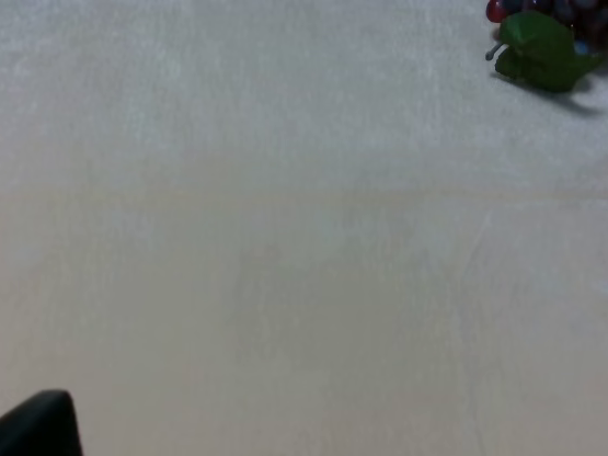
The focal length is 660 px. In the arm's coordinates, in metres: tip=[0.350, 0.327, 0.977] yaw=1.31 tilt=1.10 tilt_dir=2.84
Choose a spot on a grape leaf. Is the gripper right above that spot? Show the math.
Grape leaf: pixel (543, 53)
Spot straight below the gripper: below the picture
Error right in the picture: about 0.148 m
Error up in the picture: about 0.329 m
Picture right, in the arm's axes = (cos(yaw), sin(yaw)) = (cos(1.31), sin(1.31)) = (0.258, 0.966)
Picture up, in the arm's axes = (-sin(yaw), cos(yaw)) = (-0.966, 0.258)
Move = error right * picture right + error up * picture up = 0.148 * (0.258, 0.966) + 0.329 * (-0.966, 0.258) = (-0.280, 0.228) m
New position = tip + move = (0.350, 0.327) + (-0.280, 0.228) = (0.070, 0.555) m
Length of the move = sqrt((-0.280)^2 + 0.228^2) = 0.361 m
Lined up (within 0.02 m)? 0.361 >= 0.02, so no
